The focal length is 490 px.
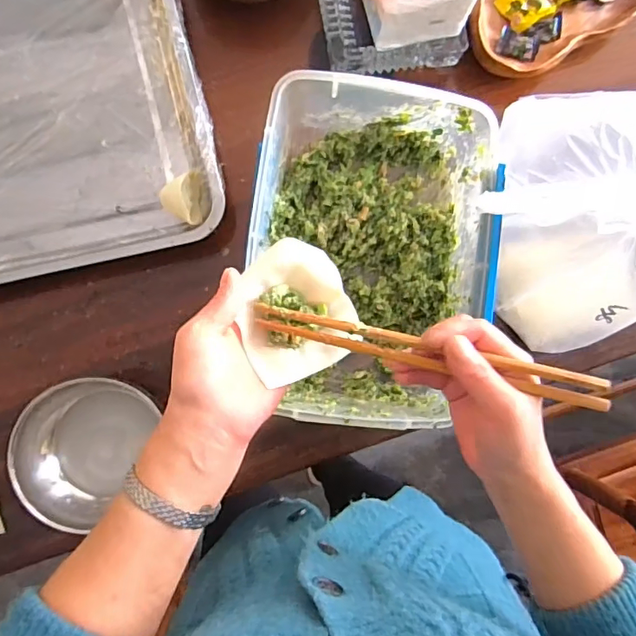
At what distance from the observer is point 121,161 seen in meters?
0.529

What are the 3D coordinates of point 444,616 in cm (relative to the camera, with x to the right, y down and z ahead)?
(6.6, 15.3, 24.8)

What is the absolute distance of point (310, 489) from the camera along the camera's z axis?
1239 millimetres

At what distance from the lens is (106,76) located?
536 mm

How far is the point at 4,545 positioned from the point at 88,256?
0.306 metres

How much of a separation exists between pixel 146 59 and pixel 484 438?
20.04 inches

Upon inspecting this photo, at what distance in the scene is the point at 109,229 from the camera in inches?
21.01

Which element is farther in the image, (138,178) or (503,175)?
(138,178)

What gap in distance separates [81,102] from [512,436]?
529 millimetres

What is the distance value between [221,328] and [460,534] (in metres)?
0.350

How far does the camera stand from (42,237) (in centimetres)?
53.0

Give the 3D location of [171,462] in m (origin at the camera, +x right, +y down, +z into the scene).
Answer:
(-0.087, 0.087, 0.307)

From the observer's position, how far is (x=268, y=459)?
20.96 inches

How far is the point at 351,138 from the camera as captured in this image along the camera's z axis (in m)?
0.522

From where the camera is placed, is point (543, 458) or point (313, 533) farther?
point (313, 533)

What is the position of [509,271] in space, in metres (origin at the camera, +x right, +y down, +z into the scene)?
(0.202, -0.049, 0.490)

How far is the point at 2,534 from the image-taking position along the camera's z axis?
1.739ft

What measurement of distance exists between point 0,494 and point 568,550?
0.530 metres

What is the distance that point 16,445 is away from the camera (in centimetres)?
46.9

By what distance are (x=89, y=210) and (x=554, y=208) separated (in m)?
0.459

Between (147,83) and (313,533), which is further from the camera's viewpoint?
(147,83)

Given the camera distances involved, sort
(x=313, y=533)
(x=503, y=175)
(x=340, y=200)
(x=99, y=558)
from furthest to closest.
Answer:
(x=340, y=200)
(x=503, y=175)
(x=313, y=533)
(x=99, y=558)

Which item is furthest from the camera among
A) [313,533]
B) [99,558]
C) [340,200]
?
[340,200]
